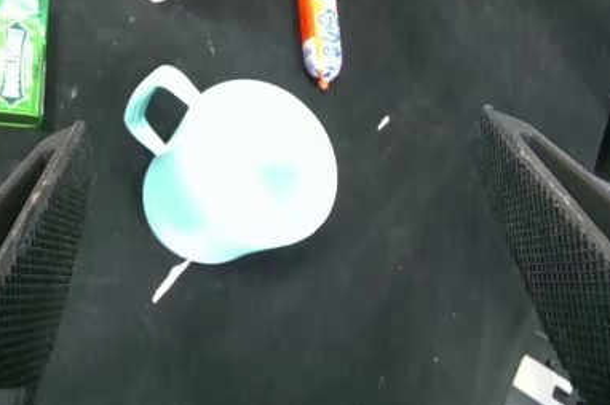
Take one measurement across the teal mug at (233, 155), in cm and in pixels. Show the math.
Physical span: about 9.9 cm
Edges: (146, 174), (327, 135)
Span in pixels = sqrt((327 - 146)^2 + (174 - 135)^2) = 185 px
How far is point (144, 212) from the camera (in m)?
0.295
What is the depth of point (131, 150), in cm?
30.4
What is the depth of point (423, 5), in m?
0.466
